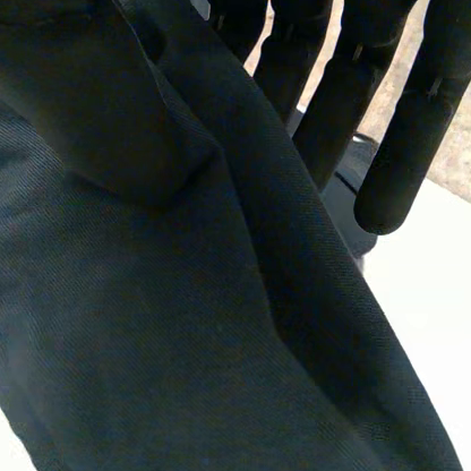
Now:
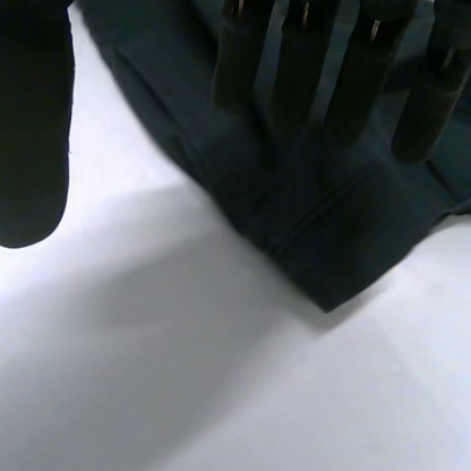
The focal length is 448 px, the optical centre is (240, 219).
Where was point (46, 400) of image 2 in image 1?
out of view
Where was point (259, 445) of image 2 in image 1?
out of view
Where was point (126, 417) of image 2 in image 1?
out of view
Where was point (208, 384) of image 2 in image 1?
out of view
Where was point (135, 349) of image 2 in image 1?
out of view
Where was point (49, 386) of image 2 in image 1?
out of view
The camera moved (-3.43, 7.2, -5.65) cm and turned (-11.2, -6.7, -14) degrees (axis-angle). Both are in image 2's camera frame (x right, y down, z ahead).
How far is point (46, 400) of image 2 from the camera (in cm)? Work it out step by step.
Match in image 1: out of view, so can't triangulate
Depth by eye ≈ 16.1 cm
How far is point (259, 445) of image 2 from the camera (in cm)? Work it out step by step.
Match in image 1: out of view, so can't triangulate
Depth by eye ≈ 17.9 cm
